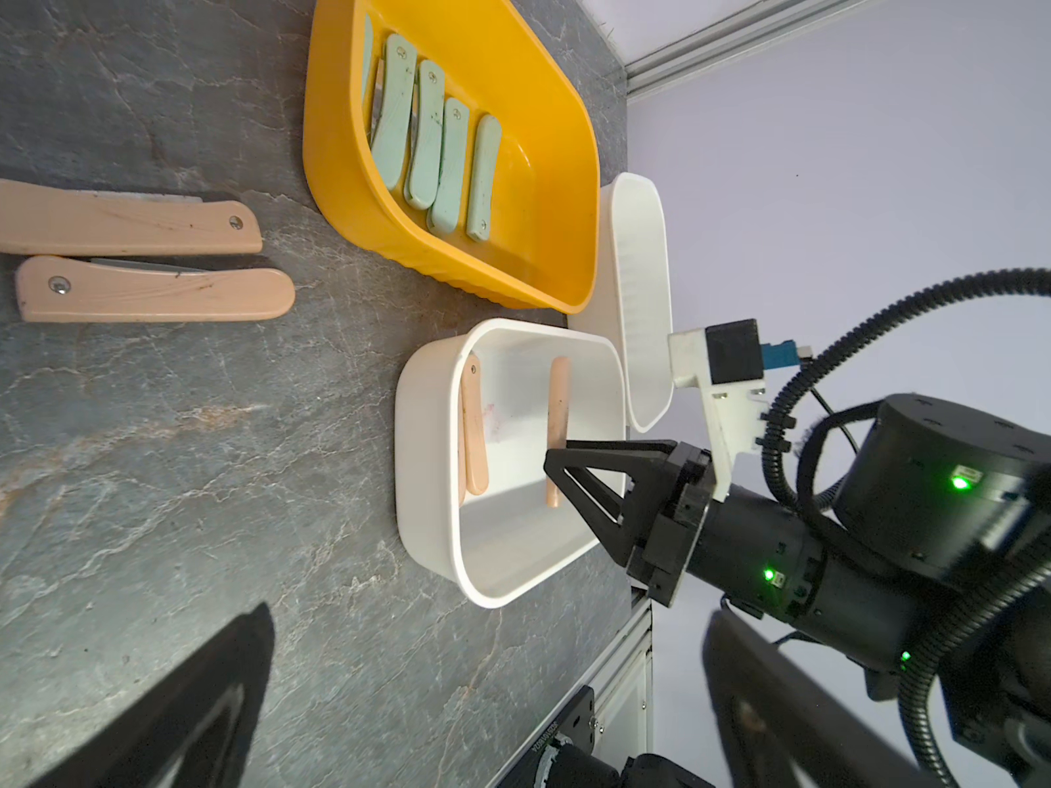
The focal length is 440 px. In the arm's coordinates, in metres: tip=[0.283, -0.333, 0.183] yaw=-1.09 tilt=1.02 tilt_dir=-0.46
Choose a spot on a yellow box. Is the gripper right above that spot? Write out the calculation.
Yellow box: at (531, 266)
Going straight down, the gripper lands at: (179, 526)
Error right in the picture ≈ 0.262 m
Error up in the picture ≈ 0.169 m
Picture right, in the arm's axes = (cos(yaw), sin(yaw)) = (cos(-1.09), sin(-1.09)) = (0.462, -0.887)
Picture up, in the arm's axes = (-sin(yaw), cos(yaw)) = (0.887, 0.462)
Move = error right × picture right + error up × picture up = 0.262 × (0.462, -0.887) + 0.169 × (0.887, 0.462) = (0.271, -0.154) m
Target = tip + move = (0.283, -0.333) + (0.271, -0.154) = (0.554, -0.487) m
Length of the move = √(0.271² + (-0.154)²) = 0.312 m
Lined up (within 0.02 m)? 0.312 ≥ 0.02, so no
